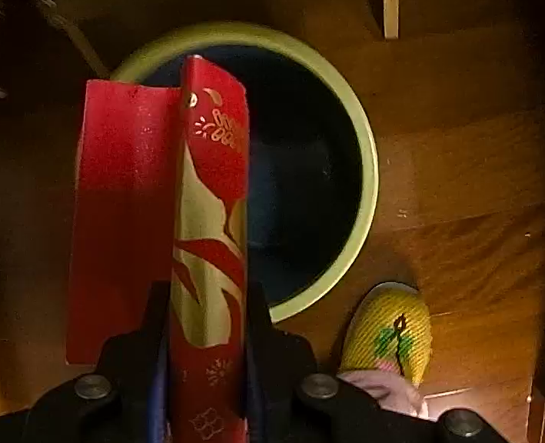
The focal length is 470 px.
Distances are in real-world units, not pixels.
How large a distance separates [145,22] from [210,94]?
555 mm

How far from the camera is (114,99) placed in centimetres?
12.9

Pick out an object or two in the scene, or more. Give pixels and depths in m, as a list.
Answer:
- yellow slipper (385, 327): 0.551 m

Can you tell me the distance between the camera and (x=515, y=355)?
567 mm

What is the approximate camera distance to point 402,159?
561 mm

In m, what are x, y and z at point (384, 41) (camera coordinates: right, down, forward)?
(0.145, -0.220, 0.548)

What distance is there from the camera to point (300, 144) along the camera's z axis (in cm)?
53.5

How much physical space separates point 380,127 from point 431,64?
0.105 metres

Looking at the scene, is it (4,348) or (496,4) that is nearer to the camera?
(496,4)

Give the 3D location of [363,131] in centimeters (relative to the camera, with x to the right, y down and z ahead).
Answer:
(6.8, -6.5, 33.6)

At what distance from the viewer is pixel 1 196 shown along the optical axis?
2.124 ft

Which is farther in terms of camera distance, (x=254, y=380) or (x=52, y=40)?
(x=52, y=40)

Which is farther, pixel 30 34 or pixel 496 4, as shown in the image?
pixel 30 34

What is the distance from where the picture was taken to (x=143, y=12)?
1.918ft

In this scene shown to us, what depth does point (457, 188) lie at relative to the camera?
1.818 feet

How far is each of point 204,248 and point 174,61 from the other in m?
0.304

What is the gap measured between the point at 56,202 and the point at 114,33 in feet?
0.852

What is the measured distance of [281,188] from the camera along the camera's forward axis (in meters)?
0.549
